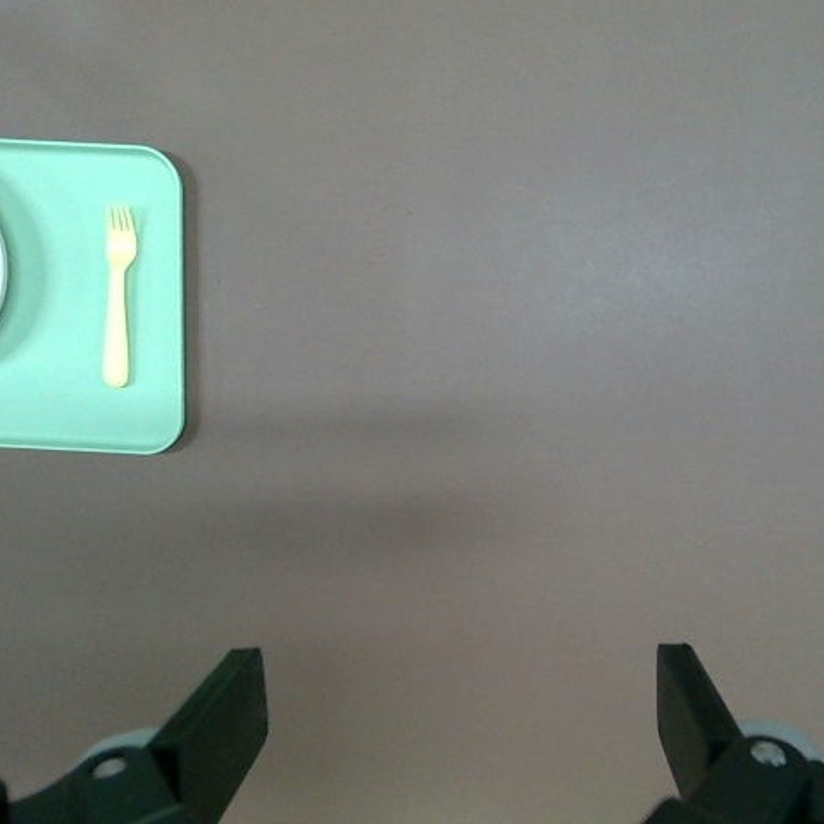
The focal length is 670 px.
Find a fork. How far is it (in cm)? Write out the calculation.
Position in the image: (119, 219)
Edges: (119, 387), (122, 206)
Apparent size = √((122 - 119)² + (387 - 206)²) = 181 px
True size ≈ 15.7 cm
Depth = focal length × true size / apparent size = 670 × 15.7 / 181 = 58.1 cm
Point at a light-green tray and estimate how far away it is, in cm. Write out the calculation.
Position in the image: (28, 388)
Edges: (67, 143), (67, 449)
Apparent size = 449 - 143 = 306 px
True size ≈ 26.6 cm
Depth = focal length × true size / apparent size = 670 × 26.6 / 306 = 58.2 cm
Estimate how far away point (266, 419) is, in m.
0.596
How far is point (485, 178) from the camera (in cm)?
56.4
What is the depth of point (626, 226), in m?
0.566
